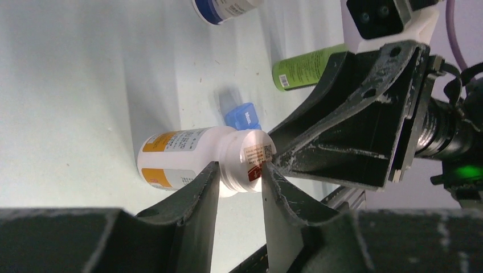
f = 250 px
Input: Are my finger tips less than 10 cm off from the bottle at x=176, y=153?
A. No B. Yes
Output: B.
